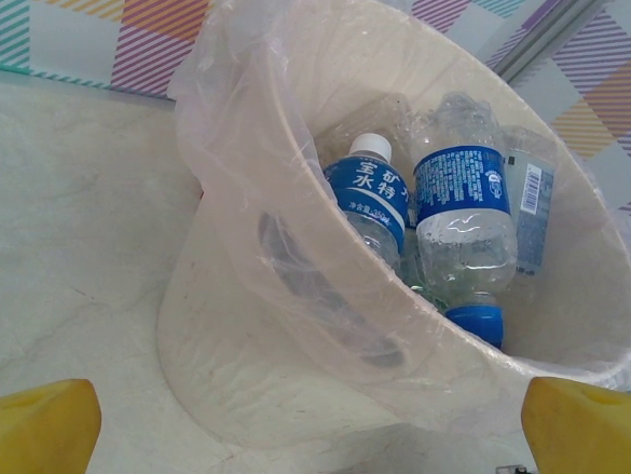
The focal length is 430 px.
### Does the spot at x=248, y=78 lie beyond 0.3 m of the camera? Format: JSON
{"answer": false}

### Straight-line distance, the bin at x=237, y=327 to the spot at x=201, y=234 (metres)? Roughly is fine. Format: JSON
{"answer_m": 0.07}

